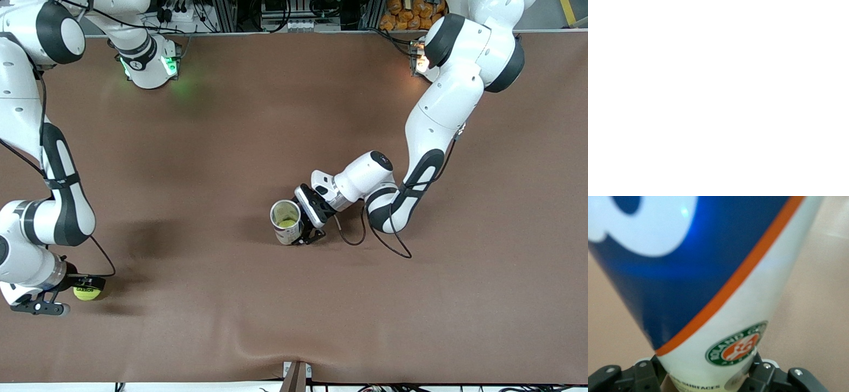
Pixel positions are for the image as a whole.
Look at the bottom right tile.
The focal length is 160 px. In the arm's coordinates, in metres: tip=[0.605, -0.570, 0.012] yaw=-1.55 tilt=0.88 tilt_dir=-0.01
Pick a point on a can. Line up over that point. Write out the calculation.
Can: pixel (722, 298)
Going straight down, the gripper lands at: (710, 359)
Gap right in the picture ≈ 0.009 m
Gap up in the picture ≈ -0.029 m (measured in the arm's xy plane; from this camera angle, the point appears above the landing spot)
Picture right, in the arm's axes = (cos(yaw), sin(yaw)) = (cos(-1.55), sin(-1.55)) = (0.021, -1.000)
Picture up, in the arm's axes = (-sin(yaw), cos(yaw)) = (1.000, 0.021)
Move = gap right × picture right + gap up × picture up = 0.009 × (0.021, -1.000) + (-0.029) × (1.000, 0.021) = (-0.029, -0.010) m
Target = tip + move = (0.605, -0.570) + (-0.029, -0.010) = (0.576, -0.580) m
Length of the move = √((-0.029)² + (-0.010)²) = 0.031 m
Lined up before the move (within 0.02 m)? 0.031 ≥ 0.02, so no
